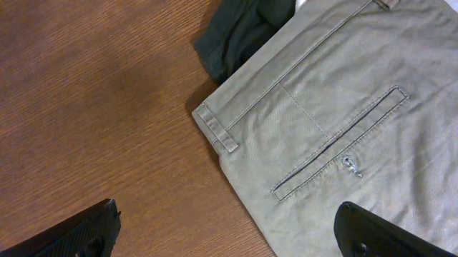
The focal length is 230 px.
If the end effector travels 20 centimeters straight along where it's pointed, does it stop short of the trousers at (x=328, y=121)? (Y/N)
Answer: N
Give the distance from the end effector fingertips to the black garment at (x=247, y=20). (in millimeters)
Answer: The gap is 190 millimeters.
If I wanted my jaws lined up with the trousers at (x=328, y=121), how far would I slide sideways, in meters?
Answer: 0.088 meters right to line up with the trousers at (x=328, y=121).
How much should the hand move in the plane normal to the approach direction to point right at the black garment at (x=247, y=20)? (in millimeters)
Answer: In the gripper frame, pointing the fingers straight at the black garment at (x=247, y=20) calls for a shift of 18 millimeters right and 73 millimeters up.
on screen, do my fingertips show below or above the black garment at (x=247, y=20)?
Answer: The fingertips appear below the black garment at (x=247, y=20) in the image.
